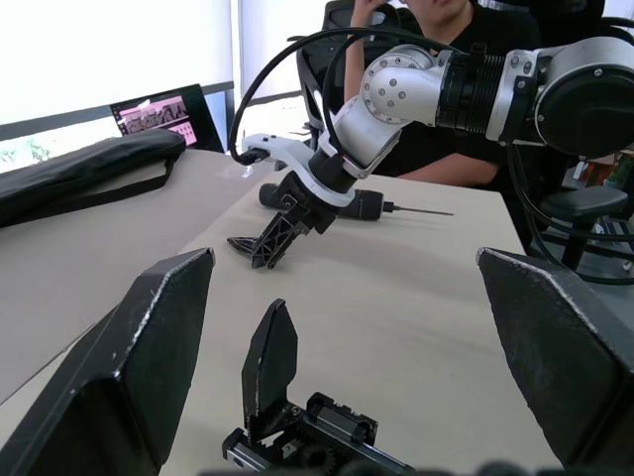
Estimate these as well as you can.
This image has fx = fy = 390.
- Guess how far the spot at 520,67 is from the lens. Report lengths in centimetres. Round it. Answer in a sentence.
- Seen from the camera, the spot at 520,67 lies at a depth of 28 centimetres.
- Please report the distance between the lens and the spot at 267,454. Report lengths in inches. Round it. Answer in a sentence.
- The distance from the camera to the spot at 267,454 is 7 inches.
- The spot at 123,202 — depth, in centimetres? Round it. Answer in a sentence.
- The camera is separated from the spot at 123,202 by 54 centimetres.
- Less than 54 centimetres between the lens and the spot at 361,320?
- Yes.
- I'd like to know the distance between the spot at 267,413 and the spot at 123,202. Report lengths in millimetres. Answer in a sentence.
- The distance of the spot at 267,413 from the spot at 123,202 is about 463 millimetres.
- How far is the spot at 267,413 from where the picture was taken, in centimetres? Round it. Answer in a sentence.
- The z-distance from the camera to the spot at 267,413 is 18 centimetres.
